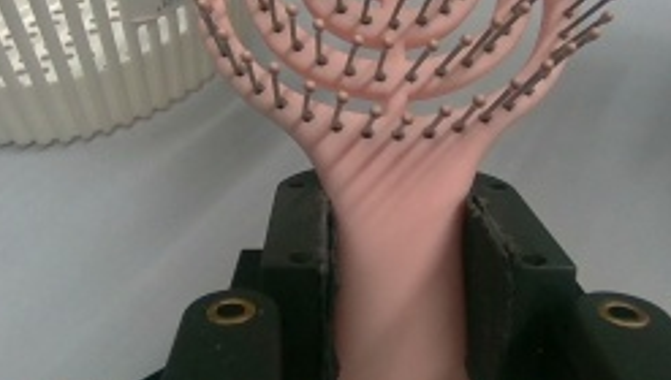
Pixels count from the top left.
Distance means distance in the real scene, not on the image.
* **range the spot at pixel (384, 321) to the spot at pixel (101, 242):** 5 inches
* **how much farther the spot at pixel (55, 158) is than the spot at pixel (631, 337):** 6 inches
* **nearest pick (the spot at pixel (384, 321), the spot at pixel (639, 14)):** the spot at pixel (384, 321)
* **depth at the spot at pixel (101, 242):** 8 inches
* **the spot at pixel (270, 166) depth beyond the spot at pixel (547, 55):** 5 inches
